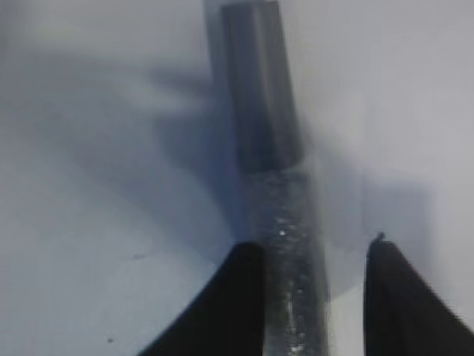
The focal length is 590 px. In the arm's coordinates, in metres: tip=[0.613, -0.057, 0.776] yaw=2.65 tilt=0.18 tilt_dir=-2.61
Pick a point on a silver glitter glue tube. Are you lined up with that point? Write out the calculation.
Silver glitter glue tube: at (272, 163)
Where the gripper would land: (314, 272)
Error right in the picture ≈ -0.009 m
Error up in the picture ≈ 0.023 m
Picture right, in the arm's axes = (cos(yaw), sin(yaw)) = (cos(2.65), sin(2.65)) = (-0.882, 0.472)
Picture up, in the arm's axes = (-sin(yaw), cos(yaw)) = (-0.472, -0.882)
Move = error right * picture right + error up * picture up = -0.009 * (-0.882, 0.472) + 0.023 * (-0.472, -0.882) = (-0.003, -0.025) m
Target = tip + move = (0.613, -0.057) + (-0.003, -0.025) = (0.610, -0.082) m
Length of the move = sqrt((-0.003)^2 + (-0.025)^2) = 0.025 m
Lined up (within 0.02 m)? 0.025 >= 0.02, so no
